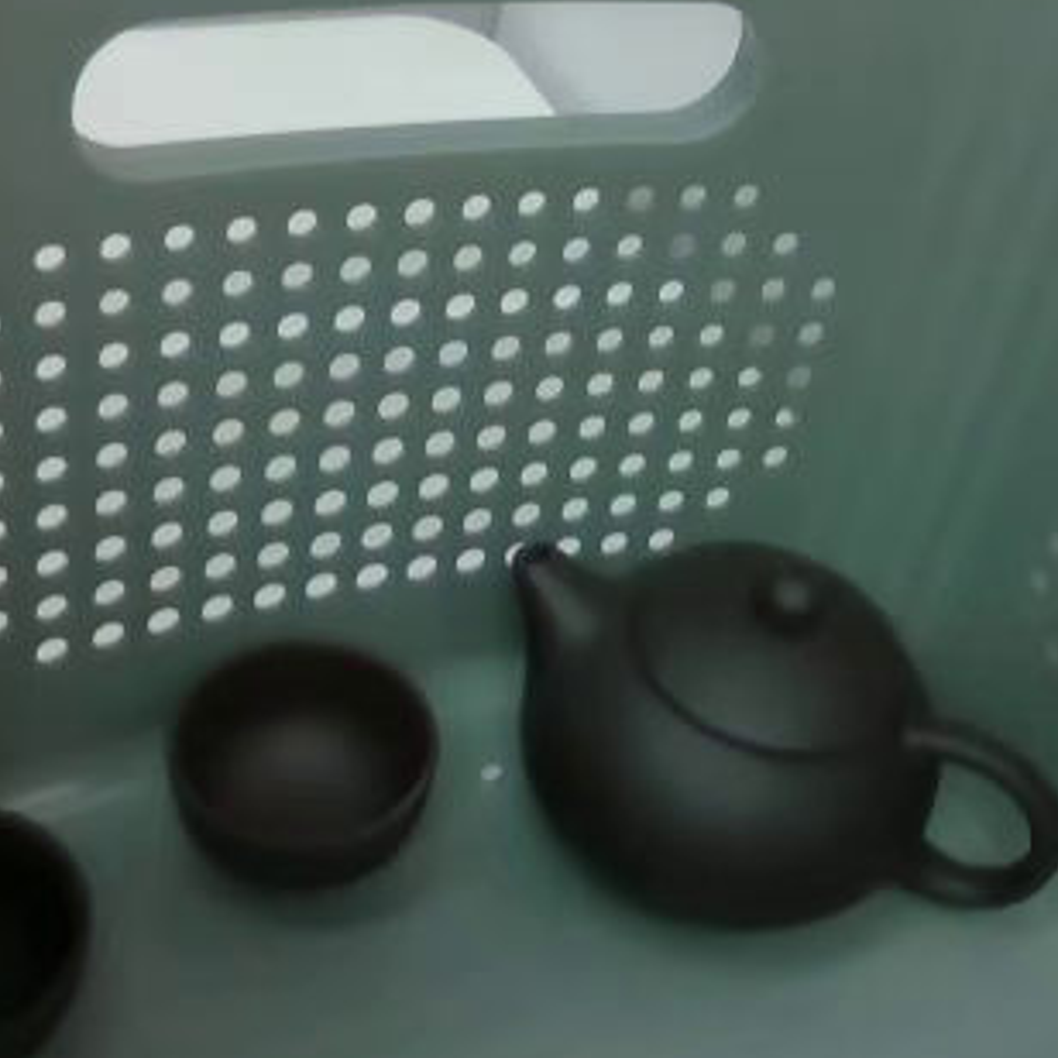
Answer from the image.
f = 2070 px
<question>How far is the dark teapot at (x=736, y=747) to the black handle at (x=936, y=874)? [m] Number only.</question>
<answer>0.06</answer>
<question>What's the distance from my viewpoint to the black handle? [m] Number only.</question>
<answer>0.41</answer>
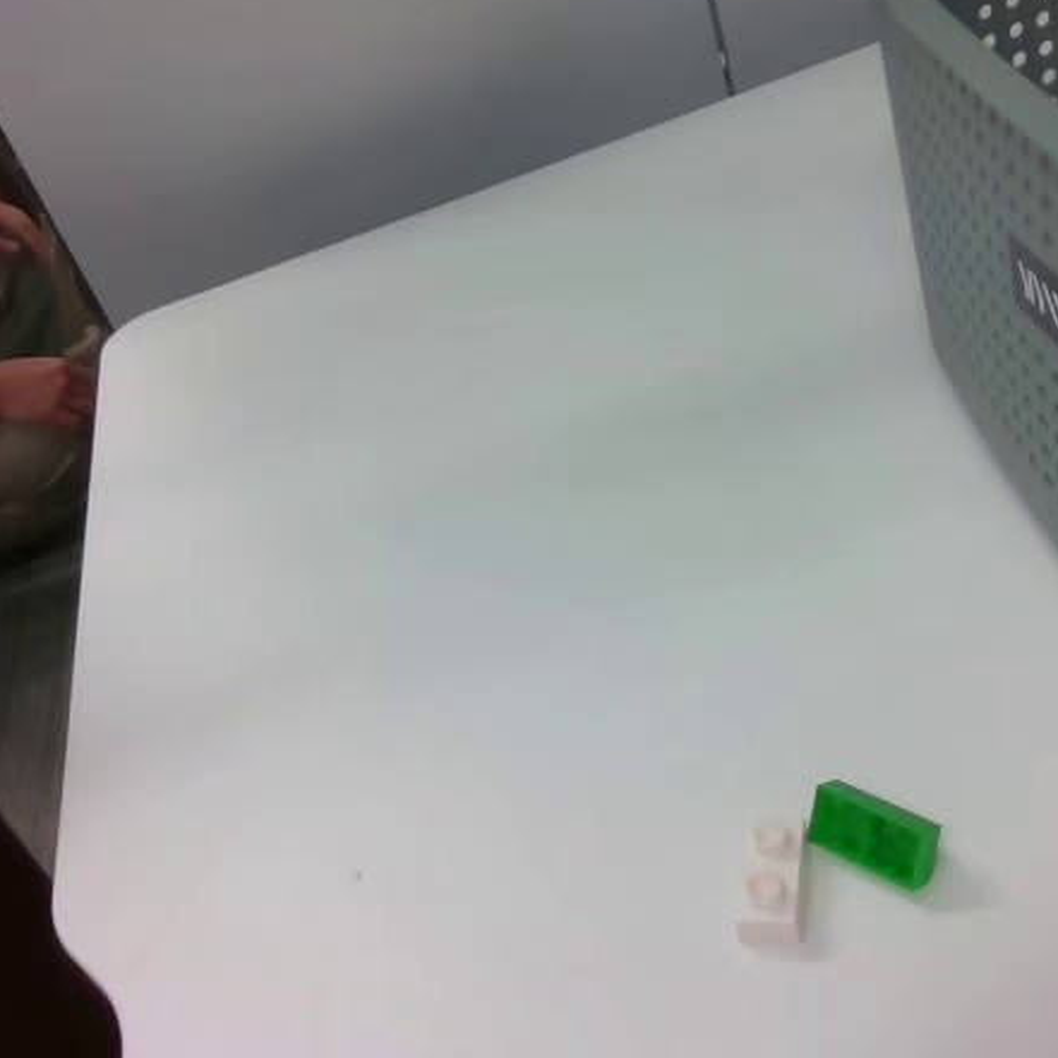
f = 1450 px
<question>What's the distance from my viewpoint to the green block? [m] Number only.</question>
<answer>0.37</answer>
